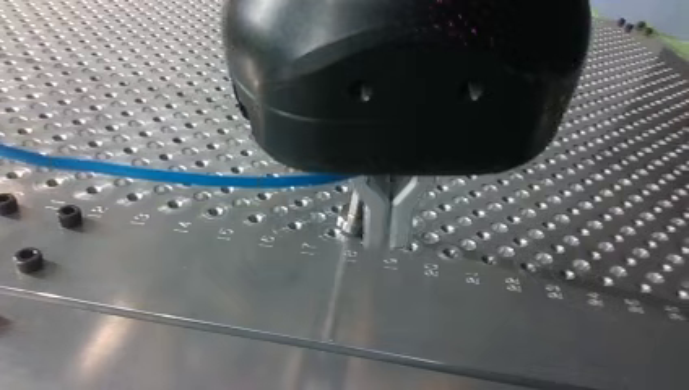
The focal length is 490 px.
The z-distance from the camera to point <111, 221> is 230 mm.
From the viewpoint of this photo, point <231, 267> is 218 mm away.
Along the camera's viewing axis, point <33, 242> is 212 mm out.
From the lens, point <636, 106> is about 467 mm away.
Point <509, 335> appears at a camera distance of 211 mm.
